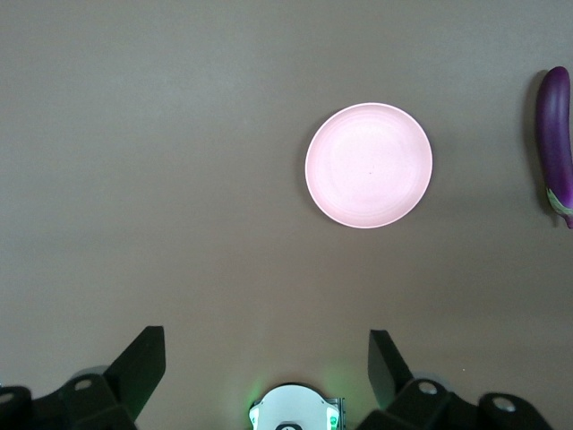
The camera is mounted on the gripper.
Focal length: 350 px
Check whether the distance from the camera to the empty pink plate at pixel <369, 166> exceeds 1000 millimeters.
No

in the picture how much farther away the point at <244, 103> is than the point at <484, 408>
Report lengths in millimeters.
About 456 millimeters

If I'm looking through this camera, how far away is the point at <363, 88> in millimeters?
About 535 millimeters

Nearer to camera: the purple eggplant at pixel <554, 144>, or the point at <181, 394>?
The purple eggplant at pixel <554, 144>

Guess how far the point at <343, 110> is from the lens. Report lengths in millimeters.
About 520 millimeters

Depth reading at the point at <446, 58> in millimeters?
About 516 millimeters

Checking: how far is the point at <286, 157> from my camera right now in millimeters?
About 573 millimeters

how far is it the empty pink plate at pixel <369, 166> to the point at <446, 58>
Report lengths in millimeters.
About 193 millimeters

